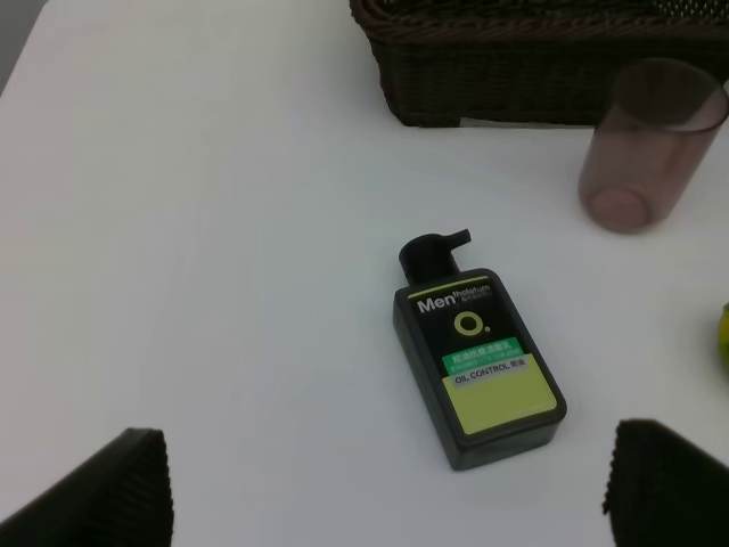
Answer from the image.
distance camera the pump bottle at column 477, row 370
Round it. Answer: about 38 cm
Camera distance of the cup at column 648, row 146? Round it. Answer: about 41 cm
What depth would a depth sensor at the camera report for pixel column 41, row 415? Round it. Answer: about 40 cm
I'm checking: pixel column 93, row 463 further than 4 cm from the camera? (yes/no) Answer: yes
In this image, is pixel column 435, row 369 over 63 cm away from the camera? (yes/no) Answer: no
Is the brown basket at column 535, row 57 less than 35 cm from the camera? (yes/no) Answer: no
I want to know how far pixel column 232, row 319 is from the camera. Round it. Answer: about 44 cm
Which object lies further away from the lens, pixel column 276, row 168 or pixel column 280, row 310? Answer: pixel column 276, row 168
